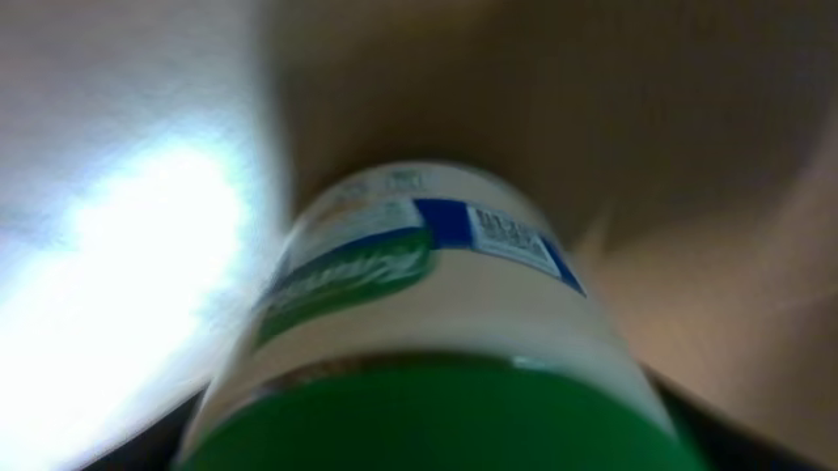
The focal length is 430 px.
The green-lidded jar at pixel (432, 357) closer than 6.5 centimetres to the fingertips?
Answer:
Yes.
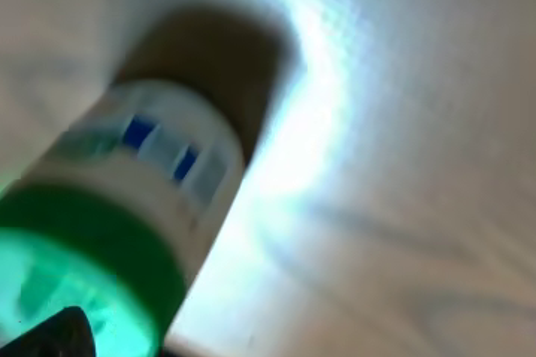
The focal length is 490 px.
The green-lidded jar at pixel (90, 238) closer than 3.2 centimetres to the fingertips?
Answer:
No.
